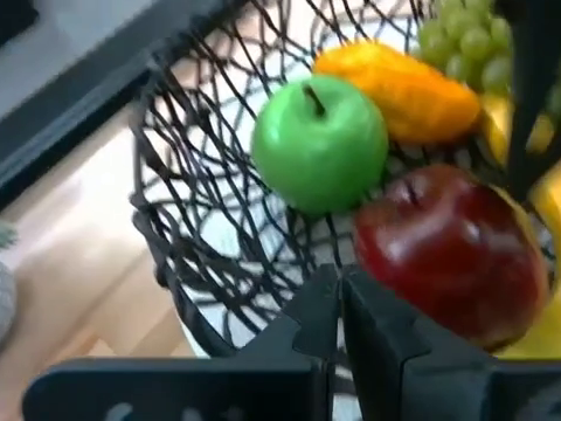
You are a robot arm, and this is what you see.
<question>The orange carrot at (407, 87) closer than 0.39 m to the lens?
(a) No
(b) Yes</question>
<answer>b</answer>
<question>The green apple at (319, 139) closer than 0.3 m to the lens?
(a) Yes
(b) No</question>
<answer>a</answer>
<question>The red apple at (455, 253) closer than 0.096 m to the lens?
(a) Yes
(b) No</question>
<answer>b</answer>
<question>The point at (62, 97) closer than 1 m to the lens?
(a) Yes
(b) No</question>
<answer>b</answer>
